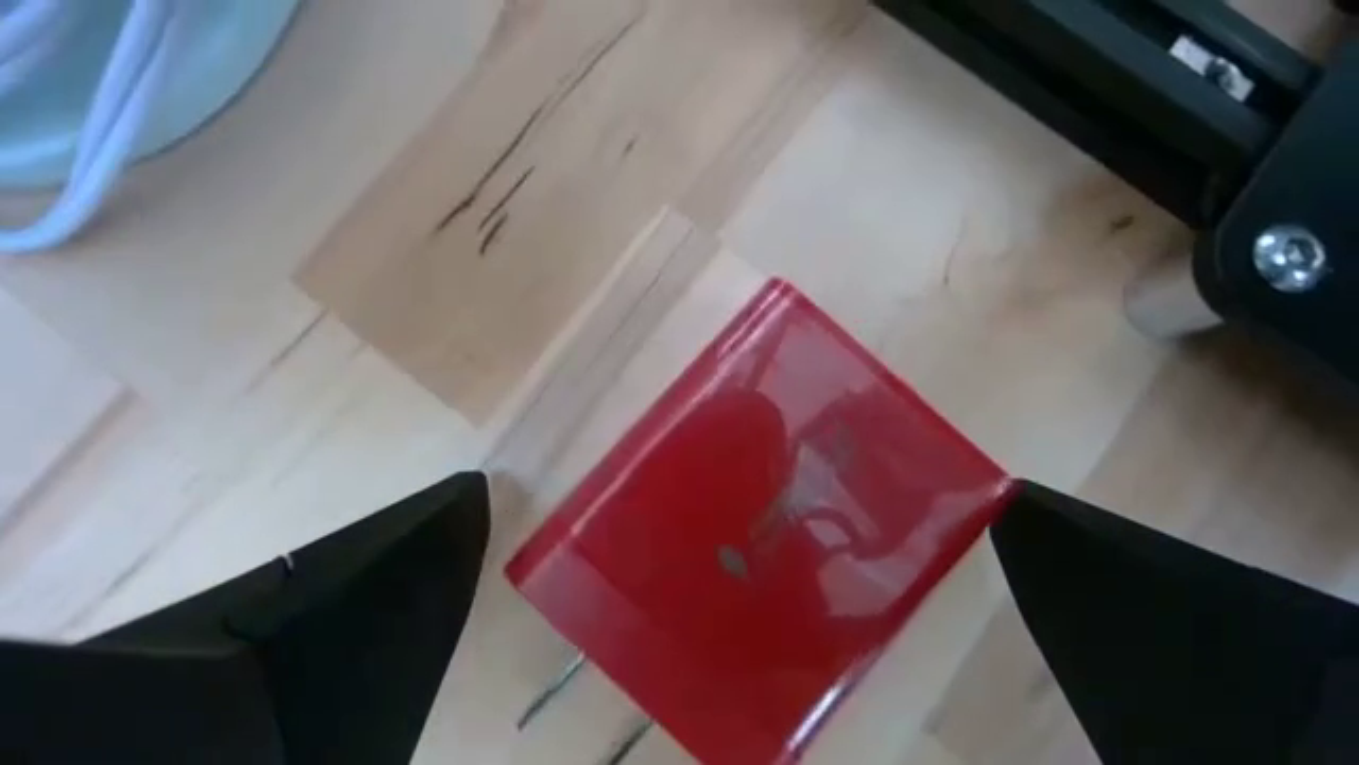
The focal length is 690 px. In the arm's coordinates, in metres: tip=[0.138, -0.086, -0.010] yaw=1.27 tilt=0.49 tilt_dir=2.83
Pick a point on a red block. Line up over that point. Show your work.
Red block: at (759, 521)
Where the gripper would land: (746, 502)
Offset right in the picture ≈ 0.000 m
Offset up in the picture ≈ -0.002 m
Picture right, in the arm's axes = (cos(yaw), sin(yaw)) = (cos(1.27), sin(1.27)) = (0.296, 0.955)
Picture up, in the arm's axes = (-sin(yaw), cos(yaw)) = (-0.955, 0.296)
Move = offset right * picture right + offset up * picture up = 0.000 * (0.296, 0.955) + (-0.002) * (-0.955, 0.296) = (0.002, -0.001) m
Target = tip + move = (0.138, -0.086) + (0.002, -0.001) = (0.140, -0.087) m
Length of the move = sqrt(0.002^2 + (-0.001)^2) = 0.002 m
Lined up to begin with (within 0.02 m)? 0.002 < 0.02, so yes
